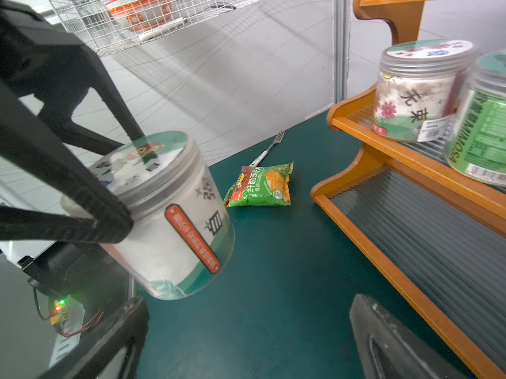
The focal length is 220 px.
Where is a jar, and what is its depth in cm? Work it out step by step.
Location: (497, 138)
Opposite edges: (496, 51), (496, 185)
Span in the image = 185 − 51 = 134 px
Real span ≈ 11.5 cm
Depth = focal length × real span / span in the image = 220 × 11.5 / 134 = 18.9 cm
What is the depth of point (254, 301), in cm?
33.3
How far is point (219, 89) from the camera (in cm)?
58.4
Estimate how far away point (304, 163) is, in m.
0.566
